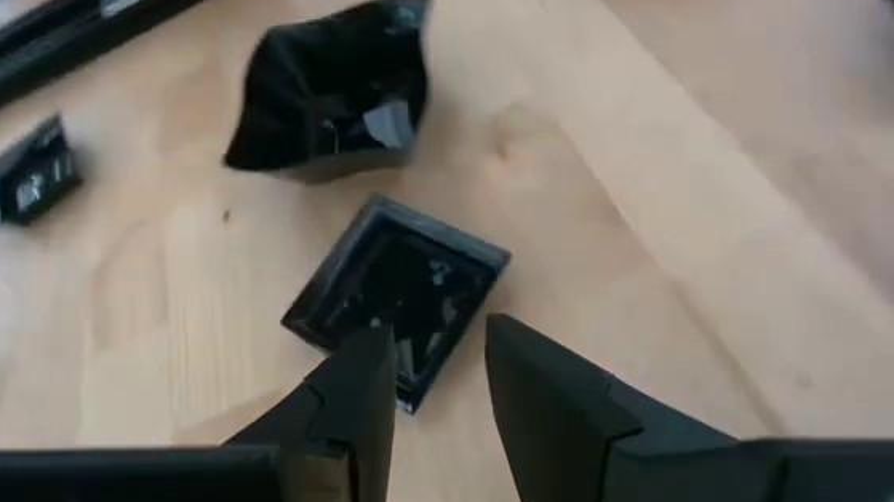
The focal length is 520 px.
Give the up/down error between the gripper's forward axis and the petal-like black plate located at column 338, row 75, measured in the wrist camera view. (in m) Positive means down.
-0.046
Give me the side offset to the small square black plate located at column 24, row 181, measured from the fingertips. (in m) Positive means left.
0.223
Follow the gripper's pointing line: does it get within 0.01 metres of the square black mini plate located at column 405, row 277? True or false?
False
